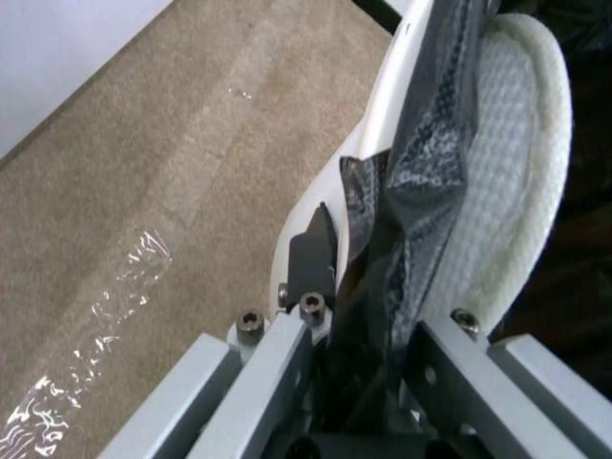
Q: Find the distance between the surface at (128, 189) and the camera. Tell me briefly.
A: The surface at (128, 189) has a depth from the camera of 43.9 centimeters.
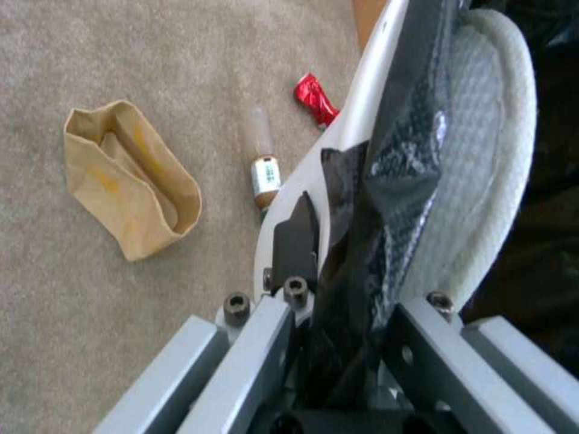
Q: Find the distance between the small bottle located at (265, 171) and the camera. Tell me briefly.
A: The small bottle located at (265, 171) has a depth from the camera of 52.9 centimeters.
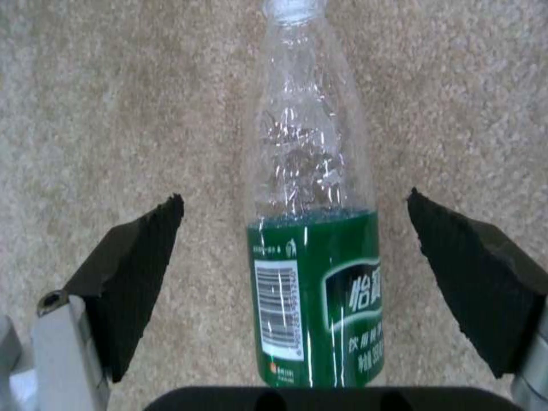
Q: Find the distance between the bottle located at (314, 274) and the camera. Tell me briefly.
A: The bottle located at (314, 274) has a depth from the camera of 11.1 centimeters.
